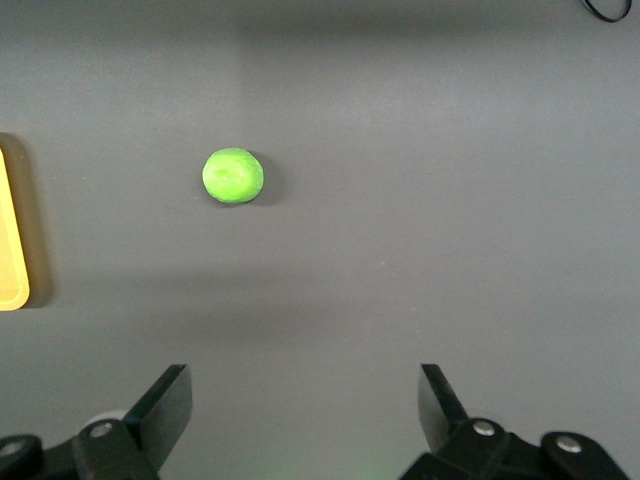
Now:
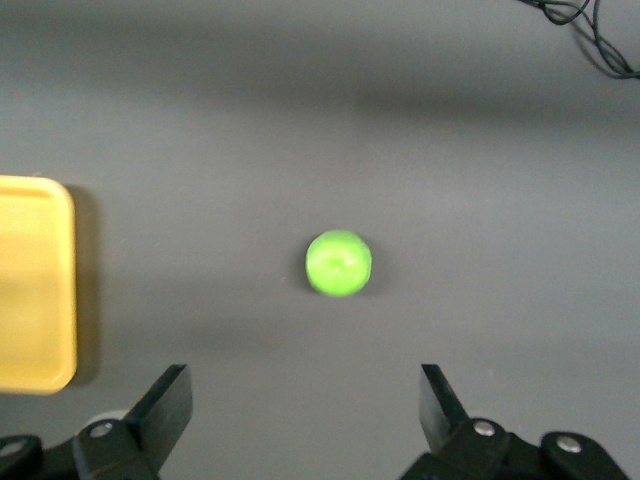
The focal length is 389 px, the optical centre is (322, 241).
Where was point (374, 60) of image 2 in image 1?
out of view
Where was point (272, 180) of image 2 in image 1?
[174, 112]
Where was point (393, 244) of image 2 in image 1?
[287, 160]
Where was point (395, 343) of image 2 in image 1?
[300, 247]
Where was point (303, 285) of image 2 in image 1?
[214, 203]
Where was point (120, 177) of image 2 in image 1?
[43, 122]
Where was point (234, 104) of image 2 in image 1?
[131, 46]
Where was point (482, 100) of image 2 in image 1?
[350, 21]
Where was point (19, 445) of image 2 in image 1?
on the gripper
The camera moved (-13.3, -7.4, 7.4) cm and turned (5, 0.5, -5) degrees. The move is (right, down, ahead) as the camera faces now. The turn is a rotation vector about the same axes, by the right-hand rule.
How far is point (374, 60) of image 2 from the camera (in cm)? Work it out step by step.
Same point in image 1: out of view, so can't triangulate
Estimated depth ≈ 44.8 cm
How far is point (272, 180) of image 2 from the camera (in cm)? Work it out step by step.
Same point in image 1: (174, 112)
Lens distortion: small
With the camera's turn undone = (174, 112) rotated by (-5, -0.5, 5) degrees = (184, 136)
Disparity in x = 184 − 272 = -88 px
Pixels from centre = 184 − 322 = -138 px
Depth = (focal length × move right − pixels from centre × move ahead) ÷ disparity = (389 × (-13.3) − (-138) × 7.4) ÷ (-88) = (-5173.7 − (-1021.2)) ÷ (-88) = -4152.5 ÷ (-88) = 47.2 cm
